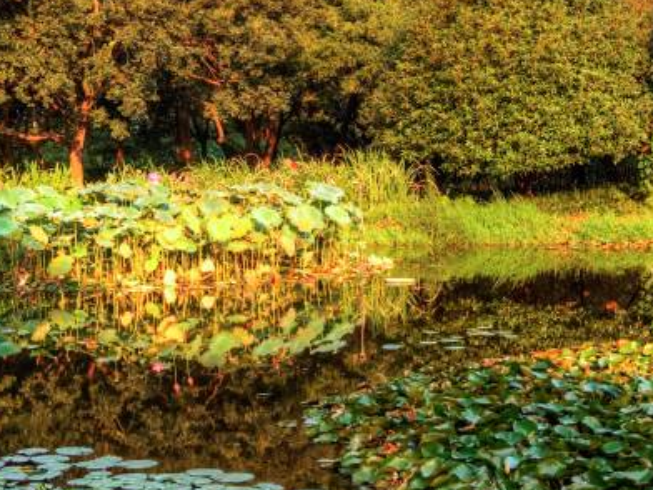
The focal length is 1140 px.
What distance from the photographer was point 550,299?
38.3ft

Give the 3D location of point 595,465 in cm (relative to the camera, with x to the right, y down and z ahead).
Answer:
(111, 91, 486)

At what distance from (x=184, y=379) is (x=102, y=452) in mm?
1893

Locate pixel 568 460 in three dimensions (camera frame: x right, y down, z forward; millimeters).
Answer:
(1023, 917, 4982)

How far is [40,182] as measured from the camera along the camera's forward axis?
51.4ft

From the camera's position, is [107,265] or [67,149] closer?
[107,265]

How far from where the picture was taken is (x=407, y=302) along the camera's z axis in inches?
449

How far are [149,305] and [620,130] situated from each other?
34.5 feet

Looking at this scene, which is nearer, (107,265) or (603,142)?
(107,265)

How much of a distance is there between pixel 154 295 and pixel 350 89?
11.1m

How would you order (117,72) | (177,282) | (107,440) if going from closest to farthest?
(107,440) < (177,282) < (117,72)

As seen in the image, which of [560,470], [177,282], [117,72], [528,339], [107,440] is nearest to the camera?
[560,470]

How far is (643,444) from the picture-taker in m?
4.96

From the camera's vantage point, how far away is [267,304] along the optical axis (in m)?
11.3

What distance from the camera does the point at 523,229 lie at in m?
18.3

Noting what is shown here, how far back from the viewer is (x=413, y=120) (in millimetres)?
19357

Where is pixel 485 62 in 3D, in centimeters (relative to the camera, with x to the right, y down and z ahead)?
(255, -296, 1873)

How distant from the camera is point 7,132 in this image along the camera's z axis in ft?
77.9

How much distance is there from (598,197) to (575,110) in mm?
1854

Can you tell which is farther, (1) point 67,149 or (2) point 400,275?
(1) point 67,149

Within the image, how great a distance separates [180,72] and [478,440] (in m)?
17.5

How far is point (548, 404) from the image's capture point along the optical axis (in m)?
5.65

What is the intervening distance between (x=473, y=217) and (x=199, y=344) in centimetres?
989
